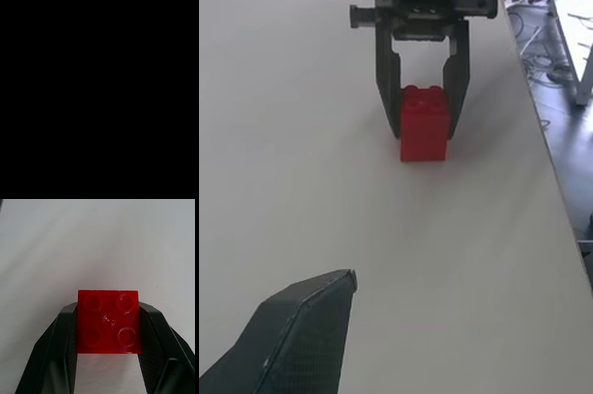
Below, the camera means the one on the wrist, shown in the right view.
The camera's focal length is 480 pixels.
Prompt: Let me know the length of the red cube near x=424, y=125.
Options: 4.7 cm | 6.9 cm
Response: 4.7 cm

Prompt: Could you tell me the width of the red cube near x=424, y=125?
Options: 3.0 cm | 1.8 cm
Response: 3.0 cm

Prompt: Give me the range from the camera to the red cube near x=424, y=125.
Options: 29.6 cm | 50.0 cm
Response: 29.6 cm

